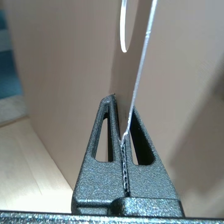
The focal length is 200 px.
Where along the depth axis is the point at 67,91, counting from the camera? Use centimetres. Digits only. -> 59.0
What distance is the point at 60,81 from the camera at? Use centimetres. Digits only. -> 60.3
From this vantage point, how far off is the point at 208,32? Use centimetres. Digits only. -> 22.9
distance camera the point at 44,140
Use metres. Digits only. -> 1.075
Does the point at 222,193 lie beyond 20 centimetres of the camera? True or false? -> true
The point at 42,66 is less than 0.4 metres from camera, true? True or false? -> false
